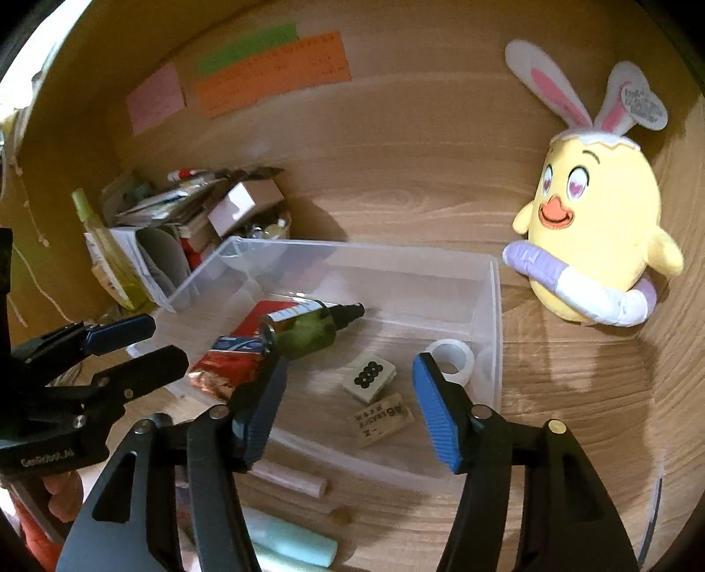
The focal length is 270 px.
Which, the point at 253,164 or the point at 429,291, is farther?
the point at 253,164

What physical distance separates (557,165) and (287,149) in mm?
295

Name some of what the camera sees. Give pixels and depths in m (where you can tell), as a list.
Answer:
- tan eraser (382, 418): 0.167 m
- mahjong tile (369, 377): 0.187 m
- clear plastic bin (493, 308)
- white tape roll (449, 359): 0.191 m
- green bottle (308, 330): 0.205 m
- yellow bunny plush (594, 246)

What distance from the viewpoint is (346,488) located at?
146 millimetres

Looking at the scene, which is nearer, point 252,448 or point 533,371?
point 252,448

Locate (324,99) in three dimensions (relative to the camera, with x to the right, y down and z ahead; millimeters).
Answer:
(-26, -214, 246)

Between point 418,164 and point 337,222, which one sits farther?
point 337,222

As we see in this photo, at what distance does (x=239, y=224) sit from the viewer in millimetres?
306

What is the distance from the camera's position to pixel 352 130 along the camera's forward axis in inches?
10.49

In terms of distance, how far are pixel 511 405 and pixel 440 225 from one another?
22.8cm

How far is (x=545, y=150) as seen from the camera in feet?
0.692

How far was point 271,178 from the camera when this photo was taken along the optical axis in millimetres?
328

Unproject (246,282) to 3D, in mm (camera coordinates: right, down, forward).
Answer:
(-113, -11, 292)

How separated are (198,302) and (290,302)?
0.095 meters

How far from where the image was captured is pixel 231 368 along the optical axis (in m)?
0.199

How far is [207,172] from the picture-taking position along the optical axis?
1.088 feet

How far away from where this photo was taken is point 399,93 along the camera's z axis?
224 mm

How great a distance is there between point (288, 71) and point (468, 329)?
0.333 meters
